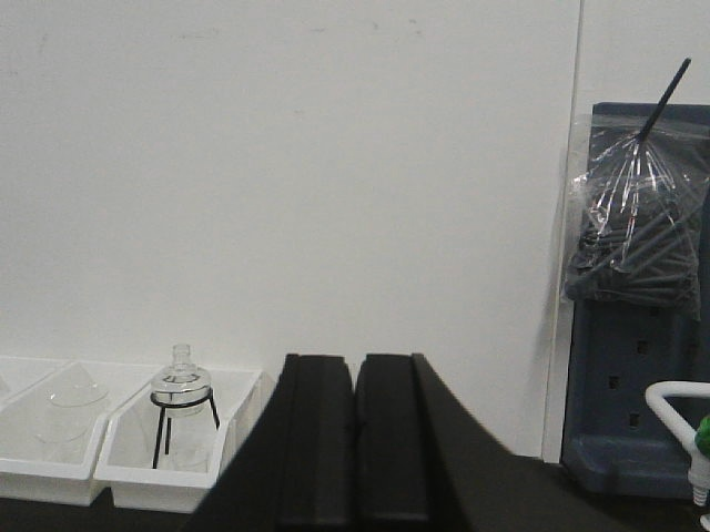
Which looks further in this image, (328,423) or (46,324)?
(46,324)

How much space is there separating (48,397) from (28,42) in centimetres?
53.1

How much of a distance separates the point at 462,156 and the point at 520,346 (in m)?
0.306

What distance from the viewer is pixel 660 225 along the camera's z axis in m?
0.750

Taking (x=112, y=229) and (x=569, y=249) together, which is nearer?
(x=569, y=249)

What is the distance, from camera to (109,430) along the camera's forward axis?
707 mm

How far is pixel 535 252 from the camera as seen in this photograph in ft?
2.746

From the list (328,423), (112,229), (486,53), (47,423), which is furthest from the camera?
(112,229)

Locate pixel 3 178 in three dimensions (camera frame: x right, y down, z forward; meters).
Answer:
(-0.552, -0.107, 0.870)

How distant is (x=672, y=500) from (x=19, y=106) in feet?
3.633

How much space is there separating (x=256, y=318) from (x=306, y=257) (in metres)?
0.128

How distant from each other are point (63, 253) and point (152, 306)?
0.163 metres

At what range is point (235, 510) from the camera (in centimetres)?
7.0

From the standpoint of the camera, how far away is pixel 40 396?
31.22 inches

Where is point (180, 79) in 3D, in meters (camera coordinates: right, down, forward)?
(-0.265, -0.253, 0.835)

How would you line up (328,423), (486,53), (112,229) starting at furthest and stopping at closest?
1. (112,229)
2. (486,53)
3. (328,423)

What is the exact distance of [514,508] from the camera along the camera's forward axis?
0.066 metres

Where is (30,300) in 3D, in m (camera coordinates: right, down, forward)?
(-0.526, 0.087, 0.896)

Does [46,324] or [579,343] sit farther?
[46,324]

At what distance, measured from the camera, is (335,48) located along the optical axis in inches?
32.16

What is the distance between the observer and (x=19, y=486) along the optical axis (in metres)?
0.711

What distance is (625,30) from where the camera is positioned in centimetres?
79.5

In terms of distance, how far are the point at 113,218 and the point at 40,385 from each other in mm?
266
